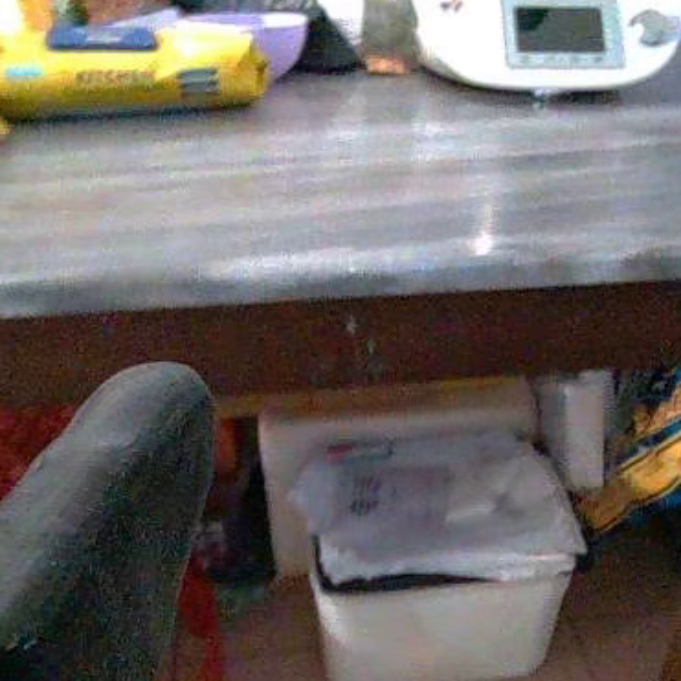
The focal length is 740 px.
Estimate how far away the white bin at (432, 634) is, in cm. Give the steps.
Actual size ≈ 29.7 cm
Edges: (322, 632), (550, 637)
Apparent size = √((550 − 322)² + (637 − 632)²) = 228 px
Depth = focal length × actual size / apparent size = 740 × 29.7 / 228 = 96.4 cm
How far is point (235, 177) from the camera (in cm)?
51.7
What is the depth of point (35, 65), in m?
0.614
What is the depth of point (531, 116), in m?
0.696
